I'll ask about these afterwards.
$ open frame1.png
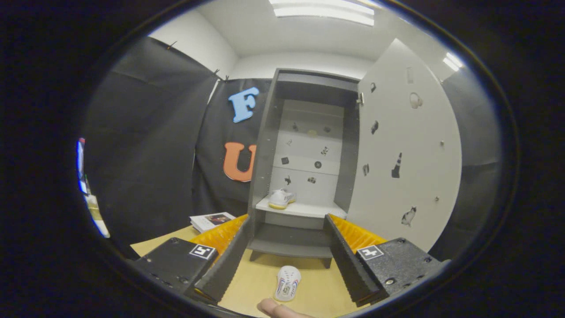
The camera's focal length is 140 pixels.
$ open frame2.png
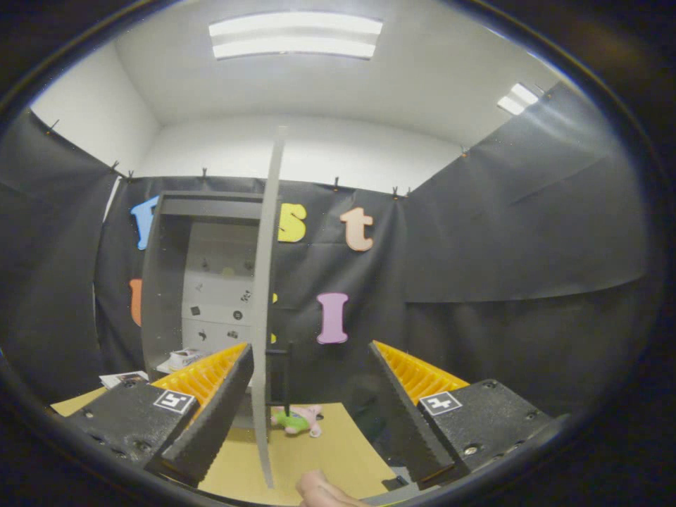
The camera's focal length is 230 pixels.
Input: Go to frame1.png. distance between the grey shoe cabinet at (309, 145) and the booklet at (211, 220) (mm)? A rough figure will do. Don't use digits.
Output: Seven hundred thirty-six millimetres.
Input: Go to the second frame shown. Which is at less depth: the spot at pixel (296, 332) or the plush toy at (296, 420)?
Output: The plush toy at (296, 420).
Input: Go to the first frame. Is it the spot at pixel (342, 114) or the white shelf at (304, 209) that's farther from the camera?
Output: The spot at pixel (342, 114).
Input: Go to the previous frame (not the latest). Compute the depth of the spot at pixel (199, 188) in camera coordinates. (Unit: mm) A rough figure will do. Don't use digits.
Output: One thousand forty-eight millimetres.
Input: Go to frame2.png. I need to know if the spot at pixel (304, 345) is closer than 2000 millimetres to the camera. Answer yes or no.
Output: Yes.
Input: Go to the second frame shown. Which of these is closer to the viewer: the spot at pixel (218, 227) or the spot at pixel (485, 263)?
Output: The spot at pixel (485, 263).
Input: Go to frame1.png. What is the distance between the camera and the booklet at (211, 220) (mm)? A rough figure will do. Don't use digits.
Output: Six hundred eighty-seven millimetres.
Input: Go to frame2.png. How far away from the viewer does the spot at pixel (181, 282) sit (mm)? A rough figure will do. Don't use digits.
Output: Seven hundred fifty-nine millimetres.
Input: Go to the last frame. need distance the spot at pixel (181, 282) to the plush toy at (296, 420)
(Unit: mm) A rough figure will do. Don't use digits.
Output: Seven hundred fifty-nine millimetres.
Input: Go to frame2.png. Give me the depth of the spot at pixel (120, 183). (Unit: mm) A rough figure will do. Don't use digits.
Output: Nine hundred thirty millimetres.
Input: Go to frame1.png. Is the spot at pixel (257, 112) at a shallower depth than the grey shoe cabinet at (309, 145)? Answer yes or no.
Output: No.
